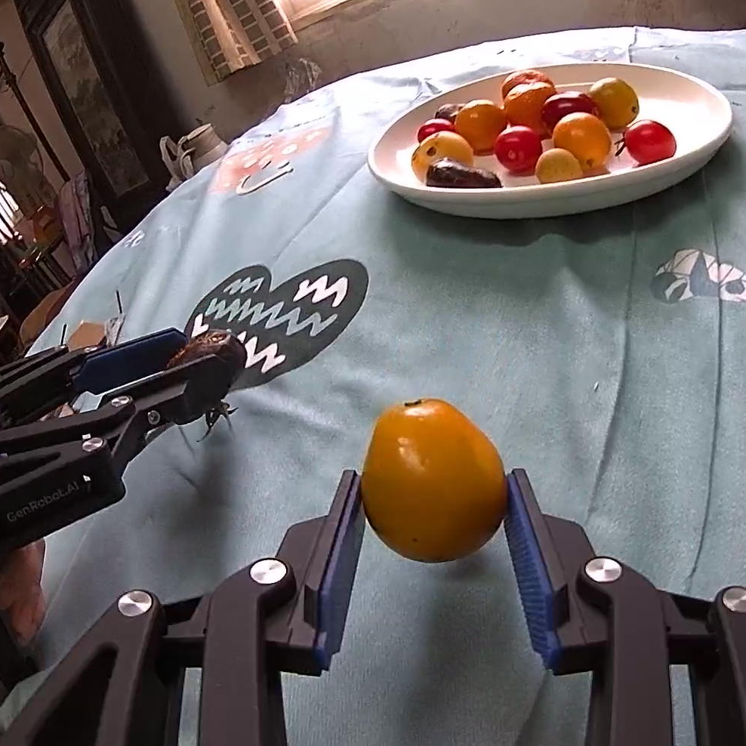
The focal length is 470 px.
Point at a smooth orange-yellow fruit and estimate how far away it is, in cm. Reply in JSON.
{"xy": [433, 481], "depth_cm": 10.4}
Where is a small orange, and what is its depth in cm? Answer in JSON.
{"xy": [580, 134], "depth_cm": 23.5}
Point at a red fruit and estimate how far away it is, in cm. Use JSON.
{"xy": [517, 147], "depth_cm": 26.0}
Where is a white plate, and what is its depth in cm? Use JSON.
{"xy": [689, 106], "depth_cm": 26.0}
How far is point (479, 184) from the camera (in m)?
0.232
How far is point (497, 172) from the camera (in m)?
0.286
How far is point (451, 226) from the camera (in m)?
0.262
